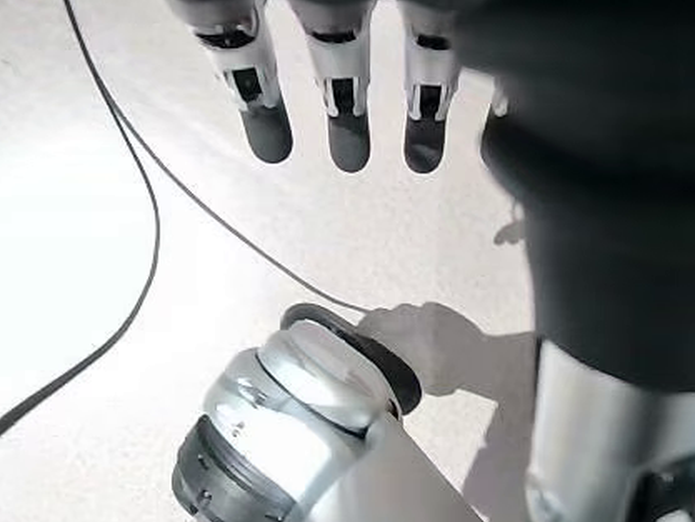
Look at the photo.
What's the z-distance of the floor at pixel 4,232 from the camera?
23.9 inches
what is distance of the point at 200,356 to the camera
23.1 inches
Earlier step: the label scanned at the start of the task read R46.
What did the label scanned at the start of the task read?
R46
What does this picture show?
Dark-tipped robot fingers hang over a pale surface, with a shiny silver and white robot part below them and thin dark cables on the left.
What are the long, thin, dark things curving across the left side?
Cables
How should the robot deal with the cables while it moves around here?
Move slowly and keep clear of the cables so they don't get snagged or pulled.
